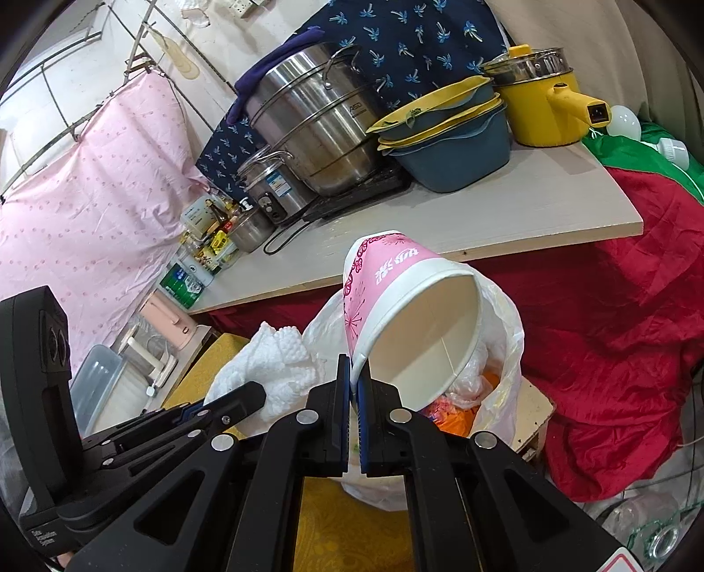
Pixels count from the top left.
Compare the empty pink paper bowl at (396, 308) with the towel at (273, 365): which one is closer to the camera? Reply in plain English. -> Between the empty pink paper bowl at (396, 308) and the towel at (273, 365), the one closer to the camera is the empty pink paper bowl.
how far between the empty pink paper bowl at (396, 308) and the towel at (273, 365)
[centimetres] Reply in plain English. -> The straight-line distance between the empty pink paper bowl at (396, 308) and the towel at (273, 365) is 9.7 cm.
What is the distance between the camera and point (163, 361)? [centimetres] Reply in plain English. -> The camera is separated from point (163, 361) by 81.3 cm.
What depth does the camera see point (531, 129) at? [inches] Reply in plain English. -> From where the picture was taken, point (531, 129) is about 12.1 in away.
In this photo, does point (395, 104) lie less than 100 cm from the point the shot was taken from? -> yes
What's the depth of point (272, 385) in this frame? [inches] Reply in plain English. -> Point (272, 385) has a depth from the camera of 6.2 in.
